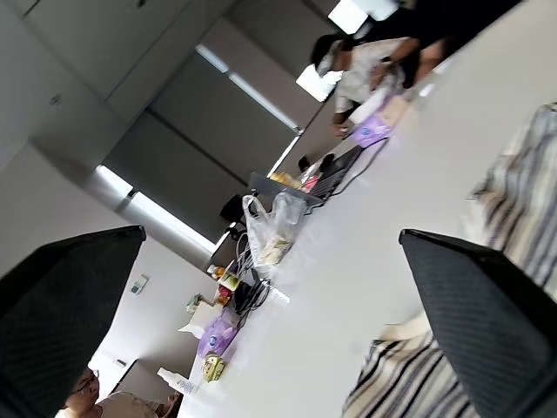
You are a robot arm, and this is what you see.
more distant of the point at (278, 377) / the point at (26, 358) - the point at (278, 377)
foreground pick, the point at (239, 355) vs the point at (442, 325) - the point at (442, 325)
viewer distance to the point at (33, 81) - 193.8 centimeters
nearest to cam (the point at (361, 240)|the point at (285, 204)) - the point at (361, 240)
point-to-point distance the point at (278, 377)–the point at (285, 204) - 57.1 centimeters
